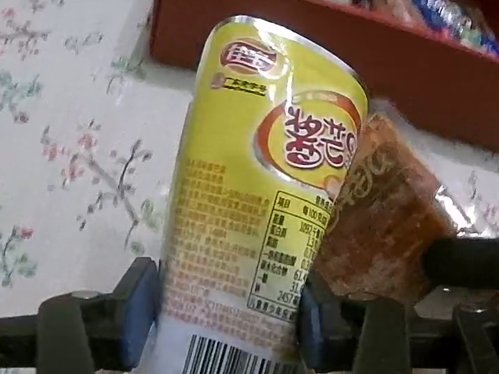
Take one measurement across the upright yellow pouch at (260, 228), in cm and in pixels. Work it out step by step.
Actual size ≈ 4.1 cm
Edge pixels: (169, 207), (320, 242)
Size in the image = √((320 − 169)² + (242 − 207)²) = 155 px
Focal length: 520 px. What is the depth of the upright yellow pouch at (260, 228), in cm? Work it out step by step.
Distance = focal length × actual size ÷ size in the image = 520 × 4.1 ÷ 155 = 13.8 cm
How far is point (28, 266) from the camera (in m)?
0.220
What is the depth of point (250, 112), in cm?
13.6
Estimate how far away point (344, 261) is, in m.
0.212
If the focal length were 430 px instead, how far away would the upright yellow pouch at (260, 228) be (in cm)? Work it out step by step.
Distance = focal length × actual size ÷ size in the image = 430 × 4.1 ÷ 155 = 11.4 cm
